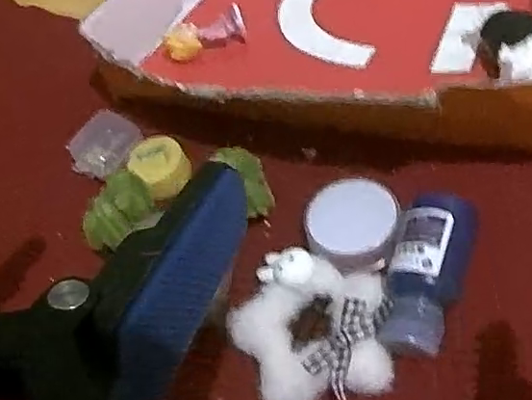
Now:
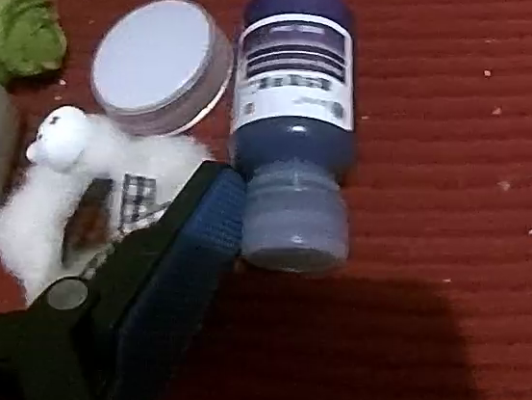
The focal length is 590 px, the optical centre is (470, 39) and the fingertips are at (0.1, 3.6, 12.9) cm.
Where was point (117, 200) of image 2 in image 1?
[338, 312]
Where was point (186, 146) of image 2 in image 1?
[377, 280]
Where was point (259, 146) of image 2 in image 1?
[405, 284]
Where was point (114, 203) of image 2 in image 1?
[334, 314]
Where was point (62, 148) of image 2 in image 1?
[295, 277]
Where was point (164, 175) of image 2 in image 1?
[370, 299]
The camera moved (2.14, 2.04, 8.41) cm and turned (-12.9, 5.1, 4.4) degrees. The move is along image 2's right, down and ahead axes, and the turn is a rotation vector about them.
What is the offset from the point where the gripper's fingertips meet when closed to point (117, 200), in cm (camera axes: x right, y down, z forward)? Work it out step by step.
Same point in image 1: (338, 312)
Lens distortion: too large to triangulate
Depth ≈ 11.5 cm
Right of the camera ≈ -8.2 cm
Down from the camera ≈ 3.7 cm
From the fingertips = (right, down, depth) − fingertips = (-8.2, 3.7, 11.5) − (0.1, 3.6, 12.9) = (-8.3, 0.1, -1.4) cm
Between the fingers? no
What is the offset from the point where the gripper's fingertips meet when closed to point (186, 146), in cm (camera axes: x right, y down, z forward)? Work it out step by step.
Same point in image 1: (377, 280)
Lens distortion: too large to triangulate
Depth ≈ 12.6 cm
Right of the camera ≈ -6.7 cm
Down from the camera ≈ 2.5 cm
From the fingertips = (right, down, depth) − fingertips = (-6.7, 2.5, 12.6) − (0.1, 3.6, 12.9) = (-6.8, -1.1, -0.3) cm
Between the fingers? no
